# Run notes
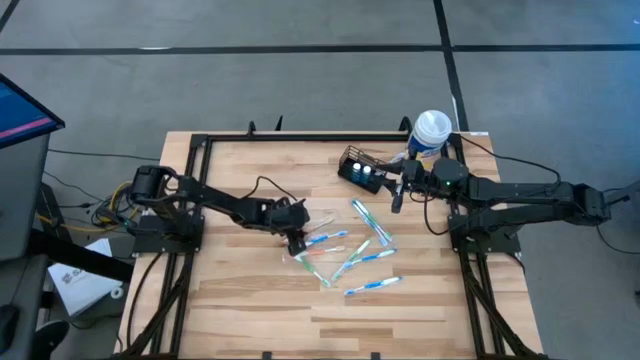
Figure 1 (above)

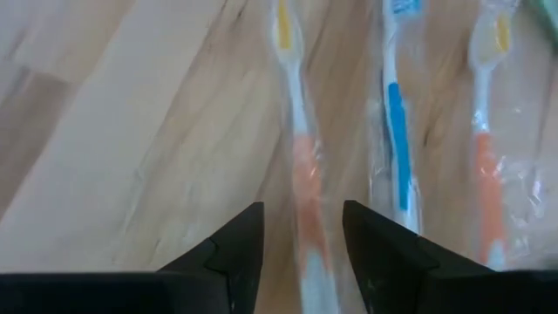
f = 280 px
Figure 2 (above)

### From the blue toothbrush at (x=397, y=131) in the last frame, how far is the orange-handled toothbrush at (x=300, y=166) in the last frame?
roughly 4.9 cm

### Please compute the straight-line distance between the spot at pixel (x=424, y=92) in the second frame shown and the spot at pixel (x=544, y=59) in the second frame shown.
roughly 7.2 cm

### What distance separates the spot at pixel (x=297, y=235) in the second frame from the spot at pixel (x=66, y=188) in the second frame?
roughly 10.3 cm

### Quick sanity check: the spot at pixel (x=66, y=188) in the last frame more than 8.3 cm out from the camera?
yep

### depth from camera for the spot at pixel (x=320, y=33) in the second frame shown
roughly 14.7 cm

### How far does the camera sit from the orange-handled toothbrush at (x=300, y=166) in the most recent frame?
roughly 13.0 cm

